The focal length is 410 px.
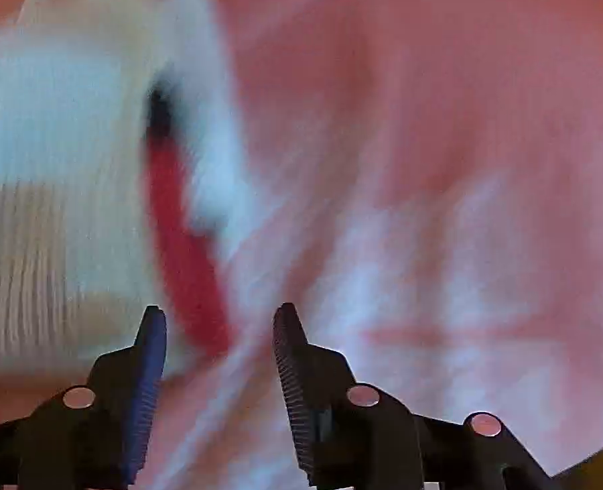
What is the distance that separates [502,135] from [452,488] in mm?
273

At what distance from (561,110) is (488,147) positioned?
103mm

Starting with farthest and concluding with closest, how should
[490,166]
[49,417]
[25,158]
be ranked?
1. [490,166]
2. [25,158]
3. [49,417]

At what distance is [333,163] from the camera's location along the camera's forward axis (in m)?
0.258

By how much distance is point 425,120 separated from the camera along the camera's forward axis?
274 millimetres

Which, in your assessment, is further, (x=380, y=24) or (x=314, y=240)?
(x=380, y=24)

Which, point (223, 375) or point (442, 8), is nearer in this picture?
point (223, 375)

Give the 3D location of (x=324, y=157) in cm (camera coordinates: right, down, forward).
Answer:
(1.5, -5.5, 25.9)

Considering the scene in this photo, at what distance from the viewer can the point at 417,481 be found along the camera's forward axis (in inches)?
2.38

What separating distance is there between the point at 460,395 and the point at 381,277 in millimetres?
89

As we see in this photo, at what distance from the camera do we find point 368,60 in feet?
0.939

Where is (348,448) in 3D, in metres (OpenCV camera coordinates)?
(0.011, 0.040, 0.074)

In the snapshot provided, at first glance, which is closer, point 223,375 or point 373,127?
point 223,375

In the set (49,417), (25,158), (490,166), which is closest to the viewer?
(49,417)

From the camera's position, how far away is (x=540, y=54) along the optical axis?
1.013 ft

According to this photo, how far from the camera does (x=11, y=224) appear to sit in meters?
0.192

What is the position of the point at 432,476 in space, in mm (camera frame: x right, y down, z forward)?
(29, 47, 72)

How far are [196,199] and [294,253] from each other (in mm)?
66

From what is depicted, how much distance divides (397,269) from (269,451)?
0.410 feet

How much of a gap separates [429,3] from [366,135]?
0.167 meters

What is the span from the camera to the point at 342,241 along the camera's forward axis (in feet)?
0.793

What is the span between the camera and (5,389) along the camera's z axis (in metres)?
0.182

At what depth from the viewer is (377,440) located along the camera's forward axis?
7.0 cm
